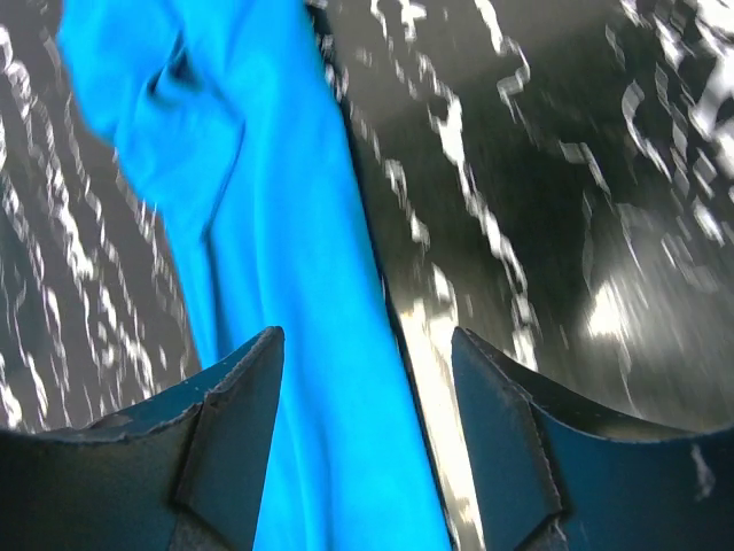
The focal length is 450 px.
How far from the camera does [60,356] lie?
39.3cm

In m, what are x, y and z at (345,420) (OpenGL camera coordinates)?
(-0.016, -0.085, -0.271)

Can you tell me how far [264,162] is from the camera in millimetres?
269

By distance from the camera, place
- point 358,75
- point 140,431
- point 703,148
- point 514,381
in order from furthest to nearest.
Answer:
point 358,75, point 703,148, point 514,381, point 140,431

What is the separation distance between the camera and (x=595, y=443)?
2.20 inches

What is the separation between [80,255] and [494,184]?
335 millimetres

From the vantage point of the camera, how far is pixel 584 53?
21.0 cm

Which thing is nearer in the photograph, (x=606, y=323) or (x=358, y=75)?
(x=606, y=323)

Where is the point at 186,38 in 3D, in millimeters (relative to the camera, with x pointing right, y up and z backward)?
(-108, 141, -259)

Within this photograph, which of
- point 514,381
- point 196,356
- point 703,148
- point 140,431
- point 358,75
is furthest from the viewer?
point 196,356

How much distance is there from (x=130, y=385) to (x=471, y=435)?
32.9 centimetres

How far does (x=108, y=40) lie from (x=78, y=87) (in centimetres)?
4.1

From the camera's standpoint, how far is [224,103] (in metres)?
0.270

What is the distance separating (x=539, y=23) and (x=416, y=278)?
141 millimetres

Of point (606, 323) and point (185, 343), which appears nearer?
point (606, 323)

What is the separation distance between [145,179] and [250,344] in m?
0.218

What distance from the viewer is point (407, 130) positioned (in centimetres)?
24.8

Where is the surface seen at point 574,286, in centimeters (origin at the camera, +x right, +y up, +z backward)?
(10.1, -0.3, -22.3)

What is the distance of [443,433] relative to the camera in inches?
10.16

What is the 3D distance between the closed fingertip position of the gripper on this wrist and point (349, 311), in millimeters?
115

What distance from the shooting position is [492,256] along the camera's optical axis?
237mm

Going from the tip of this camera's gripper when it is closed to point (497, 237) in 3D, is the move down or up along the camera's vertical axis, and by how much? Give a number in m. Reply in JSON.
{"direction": "up", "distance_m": 0.042}

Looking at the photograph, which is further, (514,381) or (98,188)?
(98,188)

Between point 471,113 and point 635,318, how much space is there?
0.131m

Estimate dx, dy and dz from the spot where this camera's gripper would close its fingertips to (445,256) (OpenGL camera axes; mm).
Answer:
(42, 32, -98)

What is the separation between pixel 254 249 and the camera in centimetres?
28.3

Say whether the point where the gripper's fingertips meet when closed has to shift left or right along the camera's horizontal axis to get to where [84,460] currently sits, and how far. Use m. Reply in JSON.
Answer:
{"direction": "left", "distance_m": 0.029}
